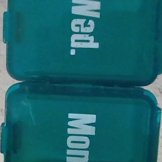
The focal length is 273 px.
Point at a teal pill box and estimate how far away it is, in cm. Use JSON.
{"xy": [82, 115], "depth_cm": 6.8}
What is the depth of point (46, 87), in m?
0.069
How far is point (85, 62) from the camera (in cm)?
6.7
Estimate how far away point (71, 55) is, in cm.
6.7
